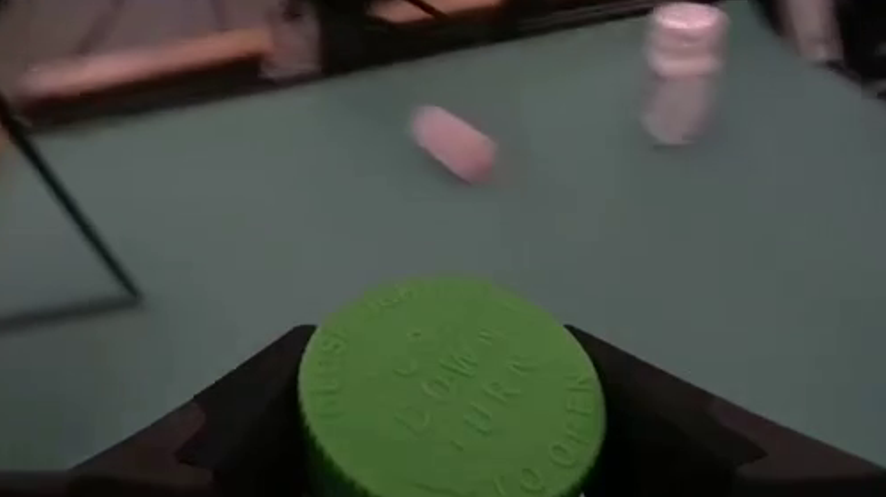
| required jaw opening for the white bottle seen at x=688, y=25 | 1.6 in |
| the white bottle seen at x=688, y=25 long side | 3.5 in |
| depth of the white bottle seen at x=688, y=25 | 13.8 in |
